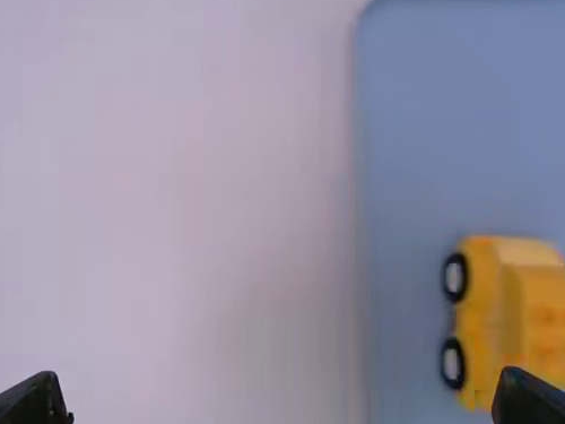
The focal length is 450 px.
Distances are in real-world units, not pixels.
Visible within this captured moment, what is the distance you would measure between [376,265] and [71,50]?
0.748 ft

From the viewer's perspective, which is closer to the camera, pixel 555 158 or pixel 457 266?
pixel 457 266

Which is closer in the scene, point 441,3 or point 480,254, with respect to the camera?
point 480,254

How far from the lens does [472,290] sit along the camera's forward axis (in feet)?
0.77

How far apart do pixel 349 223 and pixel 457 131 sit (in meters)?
0.09

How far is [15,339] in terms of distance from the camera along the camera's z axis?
24.9cm

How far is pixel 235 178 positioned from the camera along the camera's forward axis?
268 mm

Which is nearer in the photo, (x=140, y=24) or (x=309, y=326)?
(x=309, y=326)

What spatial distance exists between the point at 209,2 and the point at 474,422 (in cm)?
30.0

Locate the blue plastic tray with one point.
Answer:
(469, 103)

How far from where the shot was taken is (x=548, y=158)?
0.28 m

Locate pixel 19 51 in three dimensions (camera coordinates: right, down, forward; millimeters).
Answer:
(-162, -99, 273)

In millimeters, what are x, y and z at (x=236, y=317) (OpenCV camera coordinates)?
(-27, 61, 256)

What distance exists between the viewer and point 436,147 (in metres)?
0.27

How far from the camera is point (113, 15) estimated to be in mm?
279

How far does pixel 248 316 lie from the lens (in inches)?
10.10

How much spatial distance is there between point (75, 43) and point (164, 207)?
4.62 inches

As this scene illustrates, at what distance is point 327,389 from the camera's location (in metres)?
0.25
